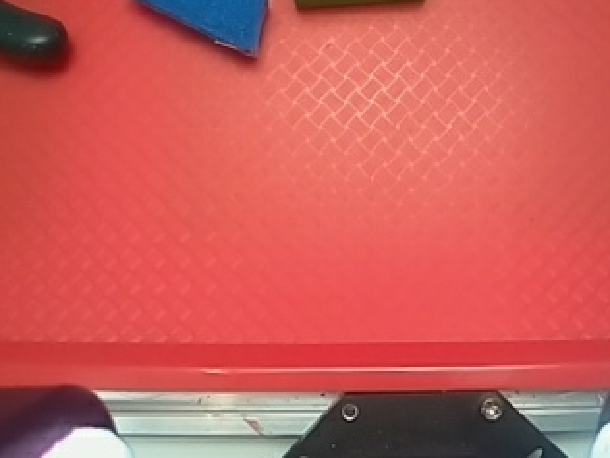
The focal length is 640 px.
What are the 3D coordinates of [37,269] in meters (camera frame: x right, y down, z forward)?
(-0.127, 0.019, 0.305)

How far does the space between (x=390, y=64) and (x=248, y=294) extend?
127mm

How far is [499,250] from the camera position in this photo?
29.2cm

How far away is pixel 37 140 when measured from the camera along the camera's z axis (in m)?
0.308

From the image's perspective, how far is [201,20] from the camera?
0.287 m

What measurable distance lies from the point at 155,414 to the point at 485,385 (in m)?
0.152

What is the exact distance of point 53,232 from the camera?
12.03 inches

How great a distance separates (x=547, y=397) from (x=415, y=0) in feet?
0.641

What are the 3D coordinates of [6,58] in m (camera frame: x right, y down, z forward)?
(-0.147, -0.083, 0.311)

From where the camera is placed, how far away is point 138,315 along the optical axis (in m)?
0.301

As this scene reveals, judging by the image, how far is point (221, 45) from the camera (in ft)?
0.998

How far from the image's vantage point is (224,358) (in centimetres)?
29.3

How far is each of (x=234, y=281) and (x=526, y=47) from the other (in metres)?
0.177

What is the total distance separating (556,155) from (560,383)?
10.4 centimetres

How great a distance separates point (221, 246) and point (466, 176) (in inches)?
4.68

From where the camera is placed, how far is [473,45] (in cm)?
29.6

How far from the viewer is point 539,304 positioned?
11.40 inches

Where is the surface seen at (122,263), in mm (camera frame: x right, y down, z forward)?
(-86, 16, 303)
